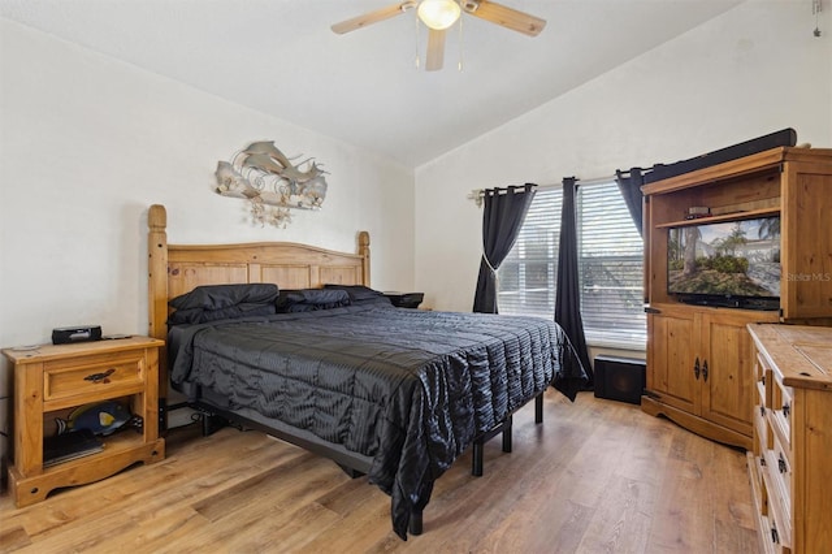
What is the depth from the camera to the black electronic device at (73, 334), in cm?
229.7
